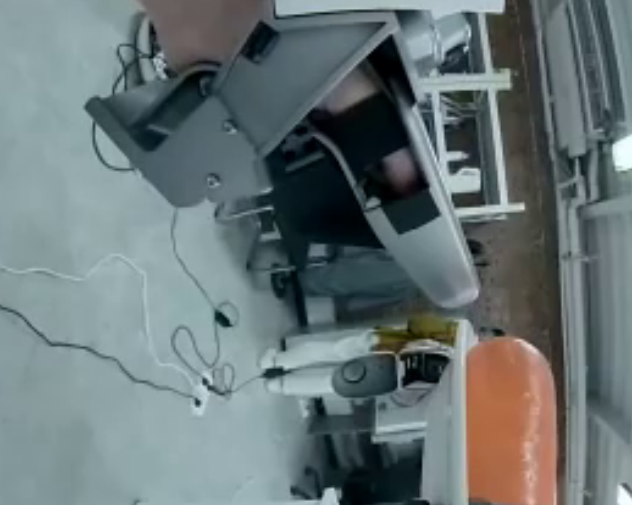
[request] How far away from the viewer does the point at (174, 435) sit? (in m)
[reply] About 1.57 metres
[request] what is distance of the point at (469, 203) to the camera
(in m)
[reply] About 2.71 metres
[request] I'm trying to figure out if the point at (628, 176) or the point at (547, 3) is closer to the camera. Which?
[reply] The point at (628, 176)
